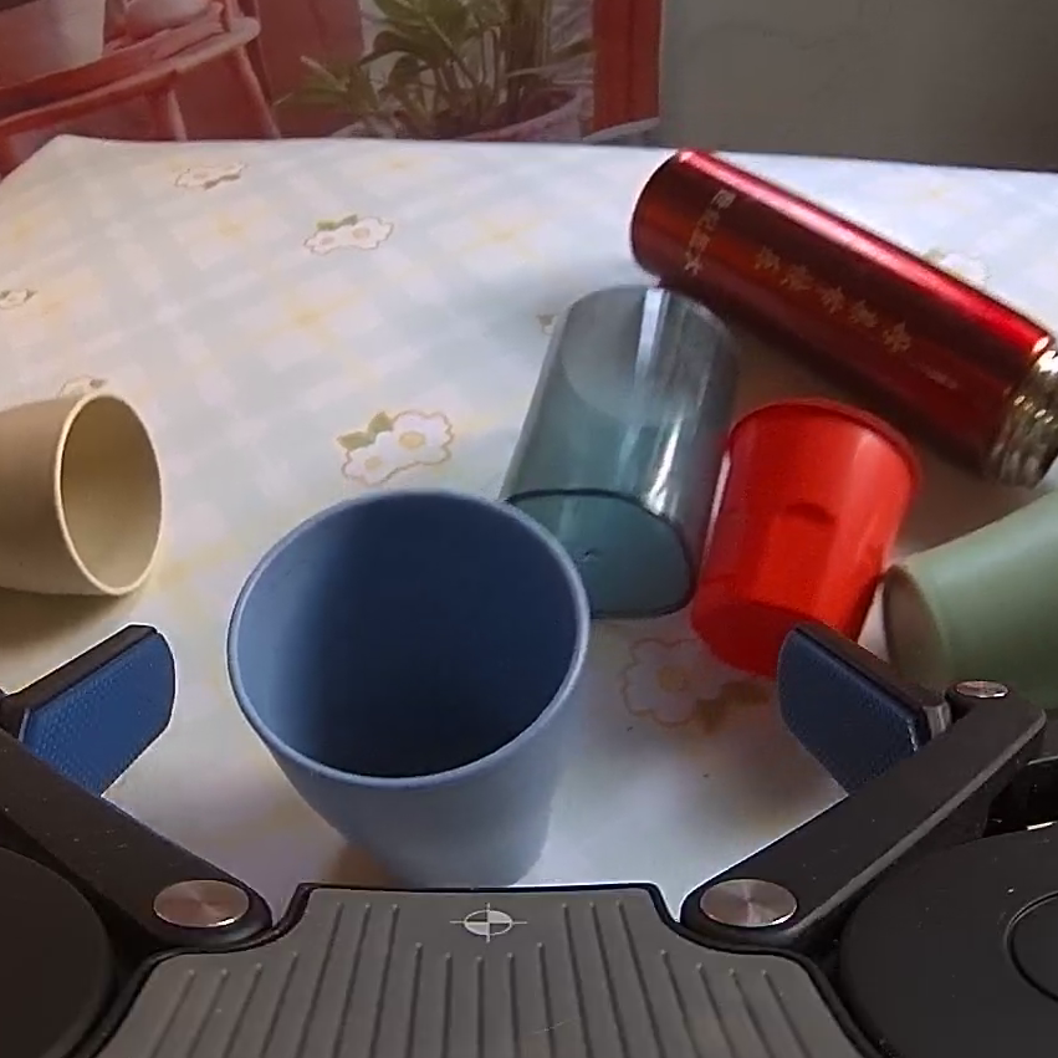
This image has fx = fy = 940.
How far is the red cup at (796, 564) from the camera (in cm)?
28.2
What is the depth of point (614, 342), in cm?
29.9
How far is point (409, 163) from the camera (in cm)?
53.9
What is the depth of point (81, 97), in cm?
86.7
